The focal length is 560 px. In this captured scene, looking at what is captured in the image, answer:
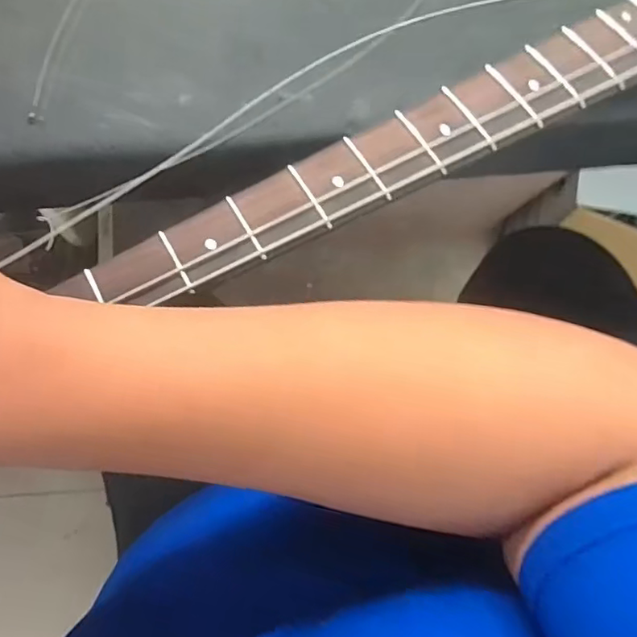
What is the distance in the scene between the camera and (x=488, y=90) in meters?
0.349

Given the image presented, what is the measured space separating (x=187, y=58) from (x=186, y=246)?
0.170m

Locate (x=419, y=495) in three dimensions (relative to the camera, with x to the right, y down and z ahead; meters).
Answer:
(0.033, 0.063, 0.226)

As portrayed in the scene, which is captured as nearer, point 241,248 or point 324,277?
point 241,248

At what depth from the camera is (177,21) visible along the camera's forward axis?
38.4cm

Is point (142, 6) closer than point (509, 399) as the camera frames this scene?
No

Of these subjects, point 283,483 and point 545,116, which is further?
point 545,116

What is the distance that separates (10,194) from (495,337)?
29.9 cm

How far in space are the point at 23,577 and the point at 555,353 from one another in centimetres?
100.9

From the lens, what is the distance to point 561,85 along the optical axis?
0.354 m

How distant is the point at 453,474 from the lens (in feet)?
0.741

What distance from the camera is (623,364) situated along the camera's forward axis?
24.6 centimetres

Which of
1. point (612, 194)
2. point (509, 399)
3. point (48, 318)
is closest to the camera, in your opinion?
point (48, 318)

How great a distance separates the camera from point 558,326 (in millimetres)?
249

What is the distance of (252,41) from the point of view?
0.386m

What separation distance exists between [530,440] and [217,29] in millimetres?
335

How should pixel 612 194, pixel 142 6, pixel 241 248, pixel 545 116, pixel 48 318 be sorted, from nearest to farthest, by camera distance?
pixel 48 318 → pixel 241 248 → pixel 545 116 → pixel 142 6 → pixel 612 194

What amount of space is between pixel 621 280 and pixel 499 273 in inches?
4.67

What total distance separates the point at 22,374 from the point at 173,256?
4.77 inches

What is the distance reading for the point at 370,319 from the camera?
0.235 meters

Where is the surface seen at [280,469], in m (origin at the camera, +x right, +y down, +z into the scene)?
(-0.018, 0.056, 0.227)

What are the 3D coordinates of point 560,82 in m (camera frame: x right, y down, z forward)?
(0.139, -0.144, 0.355)

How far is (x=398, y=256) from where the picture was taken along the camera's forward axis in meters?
1.156
